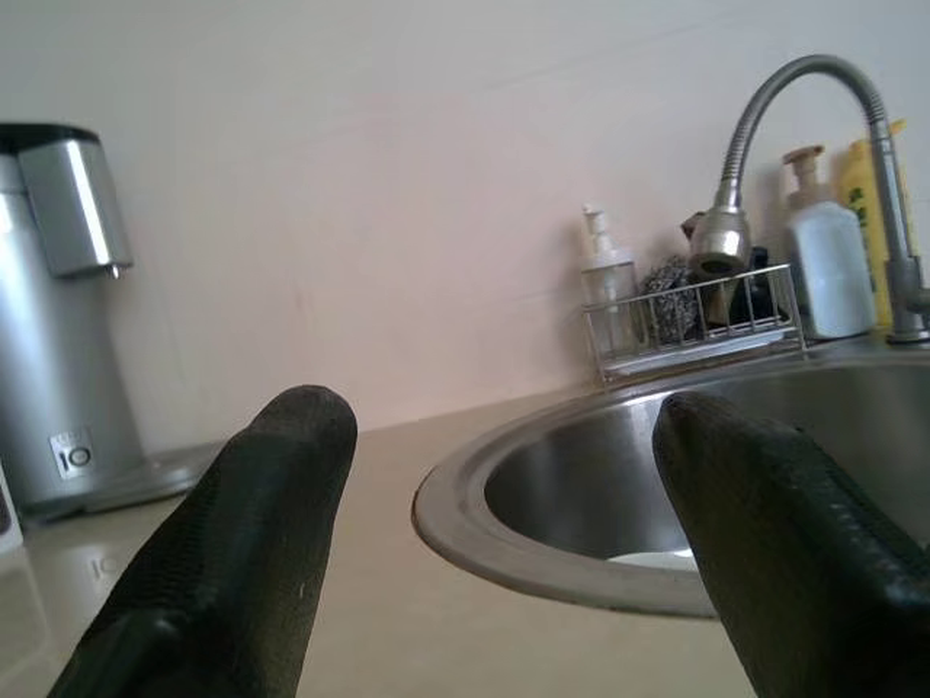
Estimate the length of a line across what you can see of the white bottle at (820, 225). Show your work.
Real size ≈ 18.8 cm
Edge pixels: (805, 147), (843, 337)
Size in the image = sqrt((843 - 805)^2 + (337 - 147)^2) = 194 px
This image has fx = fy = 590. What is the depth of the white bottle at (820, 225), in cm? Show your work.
Depth = focal length * real size / size in the image = 590 * 18.8 / 194 = 57.2 cm
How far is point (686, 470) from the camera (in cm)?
9.3
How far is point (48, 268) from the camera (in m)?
0.593
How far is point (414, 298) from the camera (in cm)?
67.8
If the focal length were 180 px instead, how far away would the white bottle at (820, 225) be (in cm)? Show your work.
Depth = focal length * real size / size in the image = 180 * 18.8 / 194 = 17.4 cm
